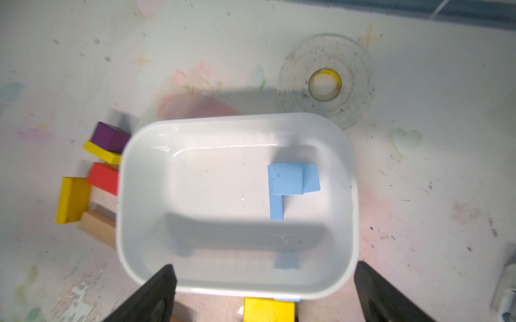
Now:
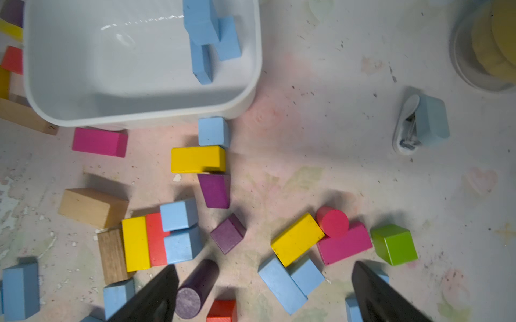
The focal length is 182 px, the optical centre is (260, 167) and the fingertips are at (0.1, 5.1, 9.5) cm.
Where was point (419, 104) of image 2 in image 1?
out of view
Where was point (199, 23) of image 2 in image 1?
[286, 185]
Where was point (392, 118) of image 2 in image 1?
[490, 279]
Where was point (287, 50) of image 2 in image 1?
[367, 186]
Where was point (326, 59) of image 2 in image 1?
[411, 201]
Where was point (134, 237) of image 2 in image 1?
out of view
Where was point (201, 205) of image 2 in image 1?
out of view
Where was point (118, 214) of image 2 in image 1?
out of view
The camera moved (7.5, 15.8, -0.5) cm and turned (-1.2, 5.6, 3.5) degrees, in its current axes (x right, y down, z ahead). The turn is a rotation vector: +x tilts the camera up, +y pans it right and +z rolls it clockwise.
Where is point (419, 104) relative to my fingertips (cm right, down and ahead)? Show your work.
Match in image 1: out of view, so can't triangulate
Depth ~ 21.0 cm
Right of the camera ~ 18.4 cm
Down from the camera ~ -6.8 cm
Offset = (right, down, depth) - fingertips = (18.4, -6.8, 21.0) - (0.1, 5.1, 9.5) = (18.3, -11.9, 11.5) cm
Would closing now pinch that exact spot? no
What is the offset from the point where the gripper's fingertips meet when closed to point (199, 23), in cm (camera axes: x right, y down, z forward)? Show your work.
Match in image 1: (286, 185)
Lens distortion: small
With the camera's turn undone = (286, 185) rotated by (1.2, -5.6, -3.5) degrees = (269, 180)
Parallax in y = 180 - 23 = 157 px
Pixels from centre = 180 - 167 = 13 px
Depth = (focal length * move down - pixels from centre * move ahead) / parallax = (182 * 15.8 - 13 * (-0.5)) / 157 = (2875.6 - (-6.5)) / 157 = 2882.1 / 157 = 18.4 cm
Right of the camera ~ -6.2 cm
Down from the camera ~ -13.6 cm
Offset = (right, down, depth) - fingertips = (-6.2, -13.6, 18.4) - (0.1, 5.1, 9.5) = (-6.3, -18.7, 8.9) cm
Would closing now pinch that exact spot? no
